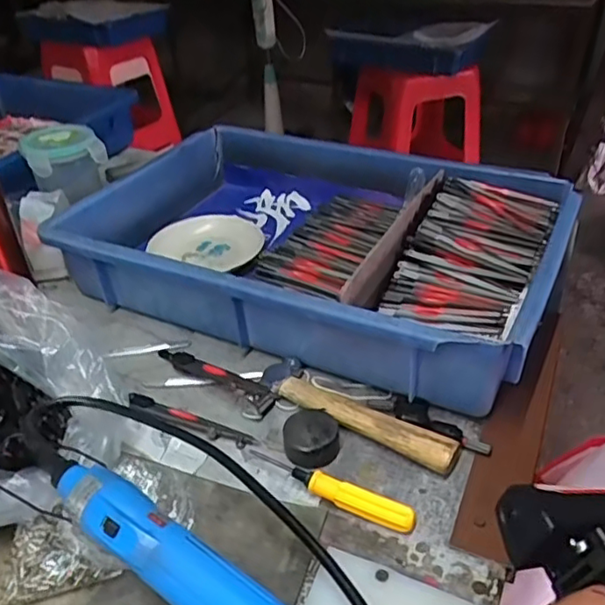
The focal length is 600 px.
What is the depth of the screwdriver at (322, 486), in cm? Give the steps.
Edges: (250, 452), (415, 519)
Actual span across the view ≈ 11.6 cm
Span in pixels = √((415 − 250)² + (519 − 452)²) = 178 px
Distance = focal length × actual span / span in pixels = 600 × 11.6 / 178 = 39.1 cm
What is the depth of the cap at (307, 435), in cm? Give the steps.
Edges: (311, 409), (311, 469)
Actual span across the view ≈ 4.2 cm
Span in pixels = 469 − 409 = 60 px
Distance = focal length × actual span / span in pixels = 600 × 4.2 / 60 = 42.0 cm
